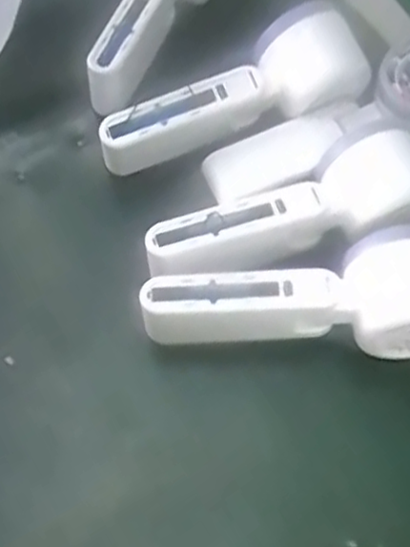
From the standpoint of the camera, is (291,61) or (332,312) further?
(291,61)

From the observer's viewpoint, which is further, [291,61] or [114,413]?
[291,61]

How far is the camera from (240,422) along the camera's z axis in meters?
0.386

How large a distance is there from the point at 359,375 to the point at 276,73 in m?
0.184

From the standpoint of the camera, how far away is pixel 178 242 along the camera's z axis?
15.55 inches

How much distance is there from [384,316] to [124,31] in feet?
0.767

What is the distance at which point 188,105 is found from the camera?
0.437 meters

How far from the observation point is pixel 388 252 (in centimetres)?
38.7

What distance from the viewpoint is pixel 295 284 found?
0.379 meters

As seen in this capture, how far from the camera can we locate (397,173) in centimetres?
40.5

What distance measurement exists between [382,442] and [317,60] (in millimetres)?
222

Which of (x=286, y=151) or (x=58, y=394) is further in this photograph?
(x=286, y=151)

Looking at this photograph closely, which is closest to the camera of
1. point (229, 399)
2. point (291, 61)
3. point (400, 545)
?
point (400, 545)

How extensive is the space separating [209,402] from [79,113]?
0.201 meters

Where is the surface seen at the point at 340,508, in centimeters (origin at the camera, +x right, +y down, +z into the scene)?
(6.9, 11.9, 36.5)

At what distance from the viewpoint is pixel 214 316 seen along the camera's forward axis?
38.0cm

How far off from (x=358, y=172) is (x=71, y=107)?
0.183 meters

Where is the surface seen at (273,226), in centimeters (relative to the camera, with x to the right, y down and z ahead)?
(3.6, -2.5, 40.2)

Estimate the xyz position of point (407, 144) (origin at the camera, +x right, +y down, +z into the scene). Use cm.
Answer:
(10.9, -6.9, 41.2)

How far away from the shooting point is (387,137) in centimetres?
40.8

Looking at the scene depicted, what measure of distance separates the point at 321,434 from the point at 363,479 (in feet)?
0.100

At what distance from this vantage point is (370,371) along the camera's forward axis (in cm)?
39.6

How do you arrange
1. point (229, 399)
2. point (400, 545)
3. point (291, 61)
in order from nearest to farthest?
point (400, 545)
point (229, 399)
point (291, 61)
